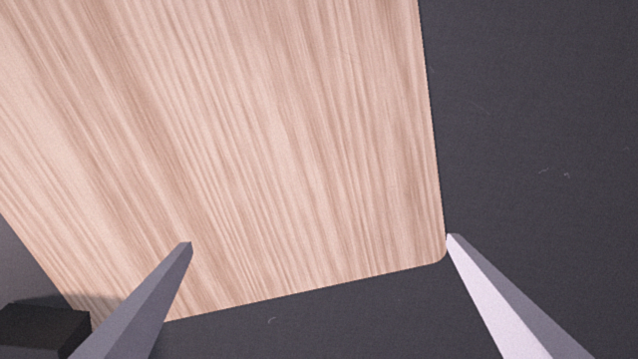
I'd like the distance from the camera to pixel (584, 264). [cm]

30.4 cm

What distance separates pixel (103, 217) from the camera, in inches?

10.7 in

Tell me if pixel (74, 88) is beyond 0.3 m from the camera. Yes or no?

No

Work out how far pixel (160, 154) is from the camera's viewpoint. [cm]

25.0 cm

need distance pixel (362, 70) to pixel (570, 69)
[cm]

14.9 cm

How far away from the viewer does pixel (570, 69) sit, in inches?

9.2 in

